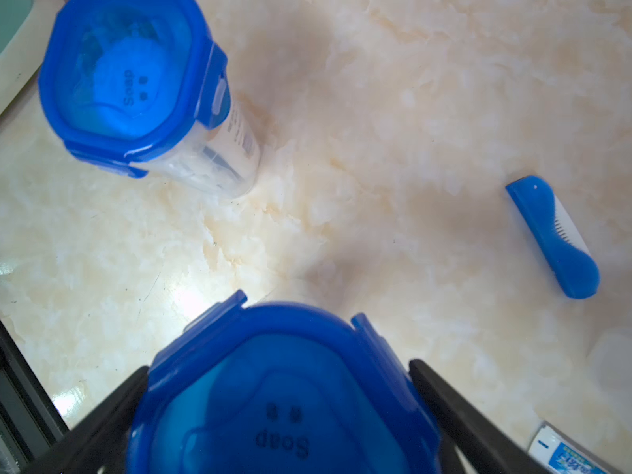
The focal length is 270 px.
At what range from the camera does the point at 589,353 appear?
24.7 centimetres

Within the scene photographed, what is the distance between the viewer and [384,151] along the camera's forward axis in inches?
9.97

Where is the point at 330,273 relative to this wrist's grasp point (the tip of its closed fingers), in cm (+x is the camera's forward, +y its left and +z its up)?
(15.3, -2.3, 1.7)

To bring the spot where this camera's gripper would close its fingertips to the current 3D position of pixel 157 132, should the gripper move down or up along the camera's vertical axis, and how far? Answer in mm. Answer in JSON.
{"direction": "up", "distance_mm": 91}

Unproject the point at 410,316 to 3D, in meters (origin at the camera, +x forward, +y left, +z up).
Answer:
(0.248, -0.081, -0.065)

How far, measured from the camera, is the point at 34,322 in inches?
9.72

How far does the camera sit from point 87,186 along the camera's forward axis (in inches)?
9.93

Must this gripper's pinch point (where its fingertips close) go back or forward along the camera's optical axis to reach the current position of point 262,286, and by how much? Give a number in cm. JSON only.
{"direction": "forward", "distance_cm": 15.2}

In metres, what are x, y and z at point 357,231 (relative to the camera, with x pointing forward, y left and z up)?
(0.250, -0.036, 0.005)

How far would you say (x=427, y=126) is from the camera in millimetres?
254

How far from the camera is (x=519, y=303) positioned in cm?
24.9

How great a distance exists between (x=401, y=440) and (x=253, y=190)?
21.6cm

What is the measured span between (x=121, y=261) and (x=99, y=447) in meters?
0.236

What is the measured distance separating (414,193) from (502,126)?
93 millimetres

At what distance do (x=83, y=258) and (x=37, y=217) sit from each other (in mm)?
72

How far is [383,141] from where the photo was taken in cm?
25.4

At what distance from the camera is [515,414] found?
0.802ft

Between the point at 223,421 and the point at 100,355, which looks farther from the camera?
the point at 100,355

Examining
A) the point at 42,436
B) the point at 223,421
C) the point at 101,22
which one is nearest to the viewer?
the point at 223,421

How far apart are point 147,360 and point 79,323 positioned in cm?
8.3

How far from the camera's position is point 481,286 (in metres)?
0.249

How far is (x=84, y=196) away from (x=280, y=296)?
9.08 inches

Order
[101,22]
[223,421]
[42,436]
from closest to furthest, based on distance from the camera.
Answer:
[223,421], [101,22], [42,436]

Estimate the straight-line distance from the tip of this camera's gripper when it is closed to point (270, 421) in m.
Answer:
0.027

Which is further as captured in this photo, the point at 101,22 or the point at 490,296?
the point at 490,296

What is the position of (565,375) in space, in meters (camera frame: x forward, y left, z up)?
(0.246, -0.198, -0.103)

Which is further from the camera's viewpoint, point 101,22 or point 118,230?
point 118,230
